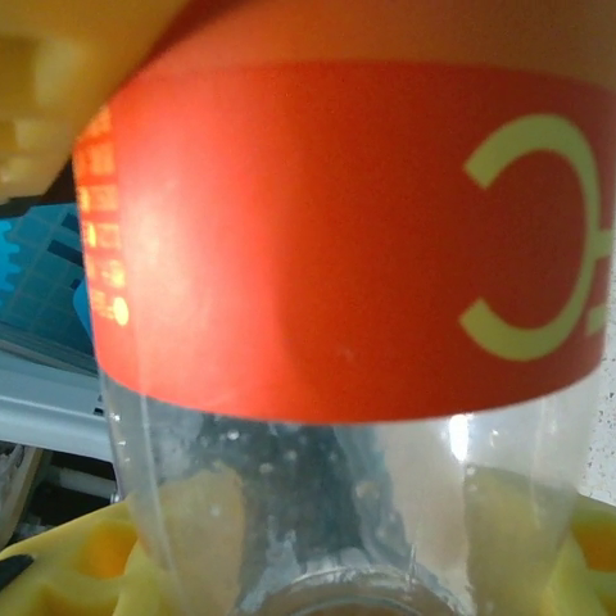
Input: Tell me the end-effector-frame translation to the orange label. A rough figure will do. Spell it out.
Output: left zero centimetres, up six centimetres, back two centimetres
